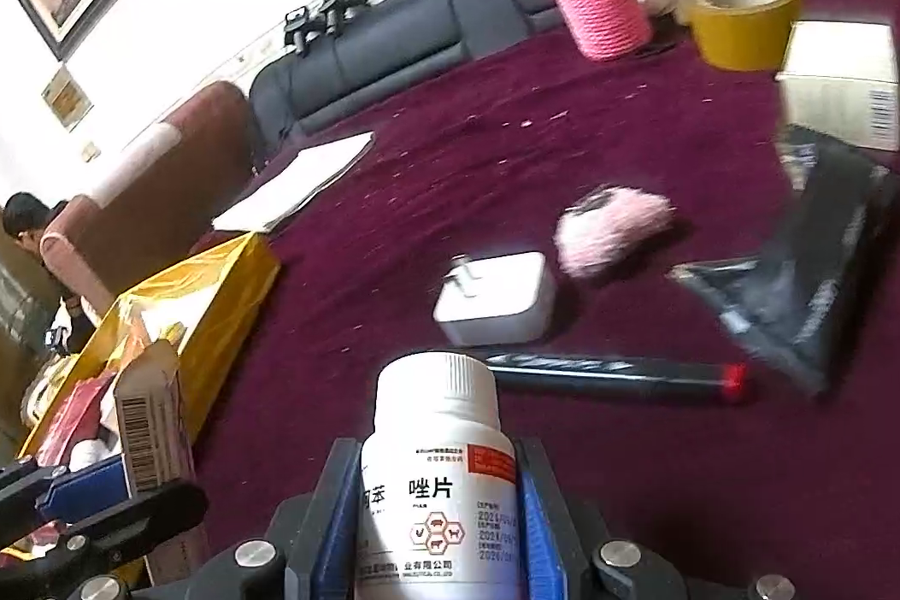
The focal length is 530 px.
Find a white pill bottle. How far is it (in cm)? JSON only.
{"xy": [438, 497], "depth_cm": 9.5}
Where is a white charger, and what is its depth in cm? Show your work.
Pixel: (500, 300)
Edge pixels: (434, 306), (555, 296)
Size in pixels = √((555 - 434)² + (306 - 296)²) = 121 px
Real size ≈ 5.8 cm
Distance = focal length × real size / size in pixels = 530 × 5.8 / 121 = 25.4 cm
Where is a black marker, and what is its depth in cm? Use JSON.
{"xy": [615, 373], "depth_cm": 18.8}
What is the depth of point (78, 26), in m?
1.620
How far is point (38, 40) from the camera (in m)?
1.671
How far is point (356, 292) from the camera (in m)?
0.352
